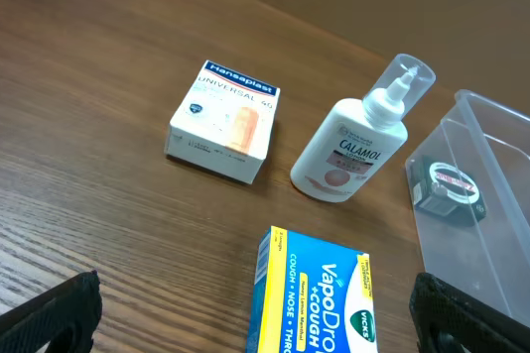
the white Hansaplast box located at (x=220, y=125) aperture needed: 8 centimetres
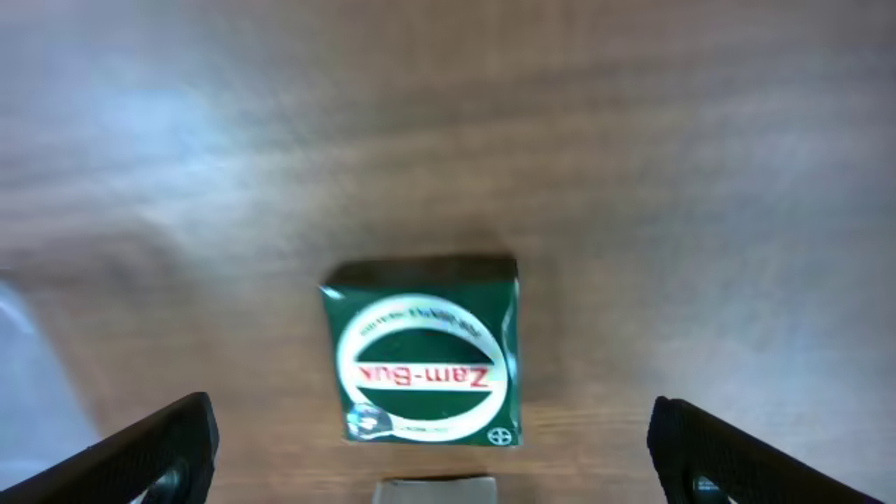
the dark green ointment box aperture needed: 6 centimetres
